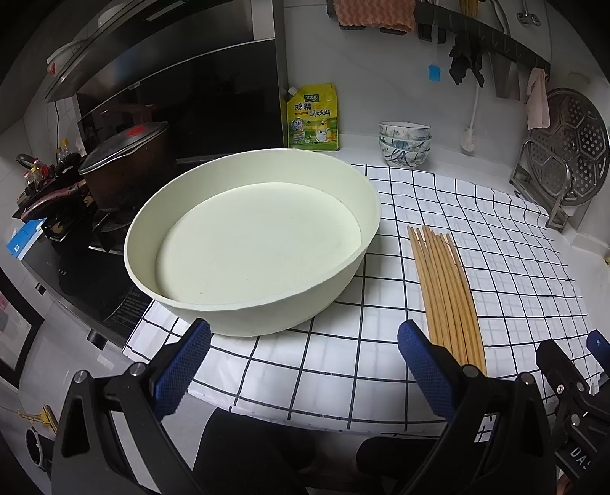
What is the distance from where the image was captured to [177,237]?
0.29 meters

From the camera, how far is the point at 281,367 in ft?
0.62

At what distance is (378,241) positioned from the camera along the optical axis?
0.992ft

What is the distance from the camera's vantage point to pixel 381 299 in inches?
9.36

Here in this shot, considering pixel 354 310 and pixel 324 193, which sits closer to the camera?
pixel 354 310

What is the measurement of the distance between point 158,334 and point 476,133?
77.8 cm

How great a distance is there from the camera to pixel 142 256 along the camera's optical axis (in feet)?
0.74

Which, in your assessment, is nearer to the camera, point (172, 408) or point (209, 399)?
point (172, 408)

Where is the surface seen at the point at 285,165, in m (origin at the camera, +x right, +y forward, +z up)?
(-0.031, 0.355, 0.144)

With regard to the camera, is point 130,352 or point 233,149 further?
point 233,149

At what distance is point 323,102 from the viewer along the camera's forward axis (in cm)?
48.9

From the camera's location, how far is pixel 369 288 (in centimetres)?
24.9

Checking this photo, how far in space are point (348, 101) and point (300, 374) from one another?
22.91 inches

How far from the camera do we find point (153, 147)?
0.951 feet

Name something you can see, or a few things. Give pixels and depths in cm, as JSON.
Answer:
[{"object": "cream basin", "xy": [252, 244], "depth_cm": 27.2}]

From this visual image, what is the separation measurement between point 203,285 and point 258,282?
61 mm

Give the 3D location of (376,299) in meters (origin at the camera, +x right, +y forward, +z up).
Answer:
(0.076, 0.238, -0.047)

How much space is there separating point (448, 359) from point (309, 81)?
61.7 centimetres
